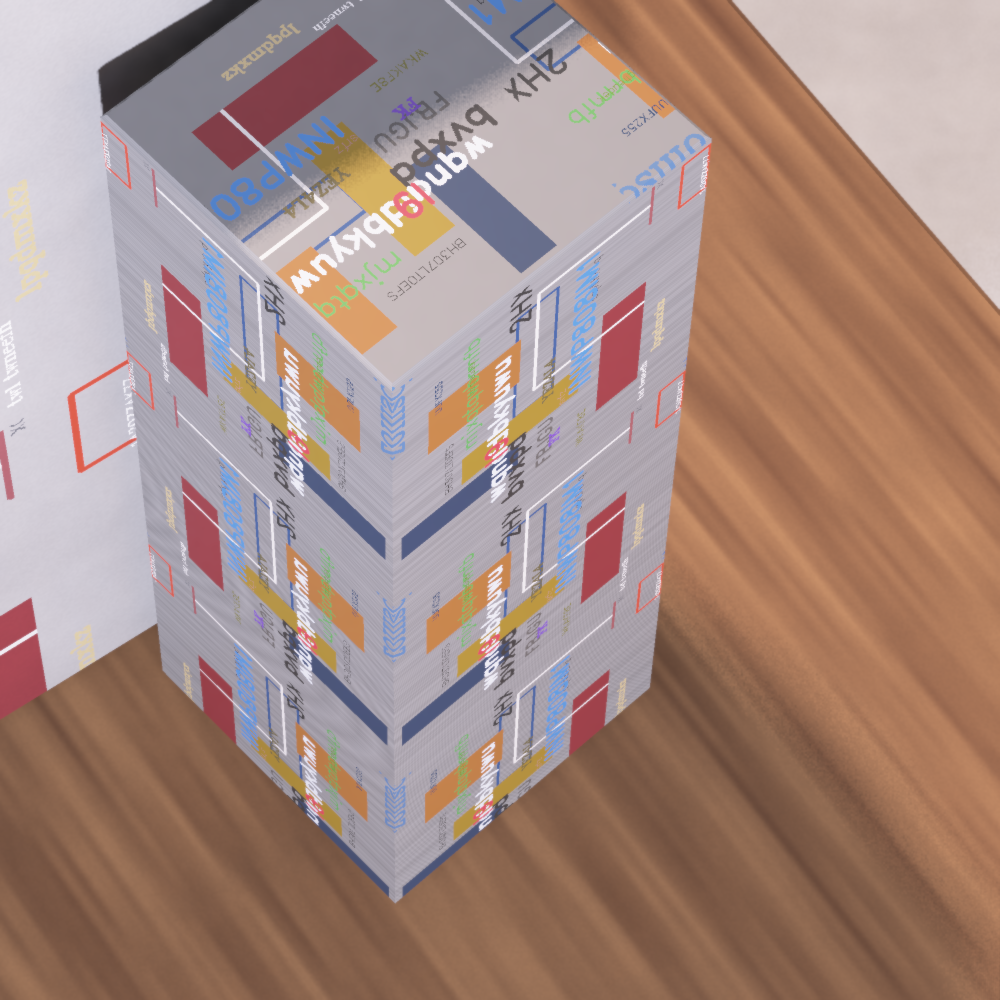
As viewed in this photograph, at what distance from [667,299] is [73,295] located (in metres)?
0.109

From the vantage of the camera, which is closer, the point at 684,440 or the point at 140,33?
the point at 140,33

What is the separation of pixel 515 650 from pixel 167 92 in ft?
0.498

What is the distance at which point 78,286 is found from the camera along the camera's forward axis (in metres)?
0.758

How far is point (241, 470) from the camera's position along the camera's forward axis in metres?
0.758

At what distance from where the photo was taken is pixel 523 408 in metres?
0.721

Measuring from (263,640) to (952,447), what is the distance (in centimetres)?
17.8

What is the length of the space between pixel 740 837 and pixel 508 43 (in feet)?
0.719

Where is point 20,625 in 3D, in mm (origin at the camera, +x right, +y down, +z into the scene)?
(-96, 25, 846)

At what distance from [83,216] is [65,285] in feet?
0.062

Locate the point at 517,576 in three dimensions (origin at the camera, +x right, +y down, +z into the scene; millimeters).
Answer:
(3, 14, 776)

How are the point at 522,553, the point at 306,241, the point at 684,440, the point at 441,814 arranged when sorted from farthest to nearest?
the point at 684,440 > the point at 441,814 > the point at 522,553 > the point at 306,241

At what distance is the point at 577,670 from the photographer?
837 mm

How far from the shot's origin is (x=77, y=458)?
0.807 meters

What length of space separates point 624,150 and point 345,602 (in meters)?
0.110

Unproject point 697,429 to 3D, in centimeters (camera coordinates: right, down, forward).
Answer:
(4.3, -1.5, 91.0)

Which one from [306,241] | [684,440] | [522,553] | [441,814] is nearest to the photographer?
[306,241]

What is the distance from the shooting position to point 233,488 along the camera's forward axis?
0.768 m

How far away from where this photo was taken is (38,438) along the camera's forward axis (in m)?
0.792

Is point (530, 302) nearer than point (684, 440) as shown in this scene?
Yes

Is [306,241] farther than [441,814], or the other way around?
[441,814]

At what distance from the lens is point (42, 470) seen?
2.632ft

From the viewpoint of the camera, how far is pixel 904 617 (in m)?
0.889
